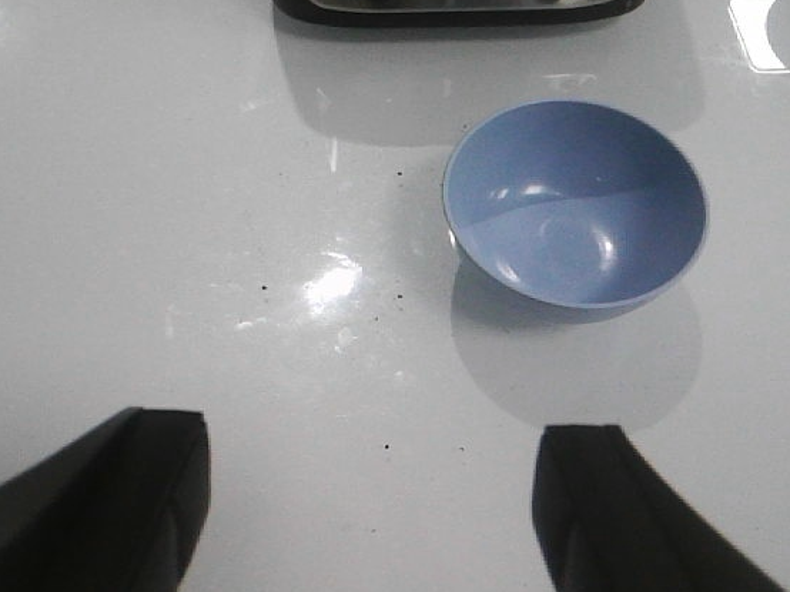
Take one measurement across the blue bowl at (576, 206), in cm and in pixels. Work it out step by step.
Actual size ≈ 13.2 cm
Opposite edges: (458, 145), (690, 262)
Size in pixels = √((690 − 458)² + (262 − 145)²) = 260 px
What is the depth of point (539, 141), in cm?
40.5
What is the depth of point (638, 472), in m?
0.096
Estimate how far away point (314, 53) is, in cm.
48.8
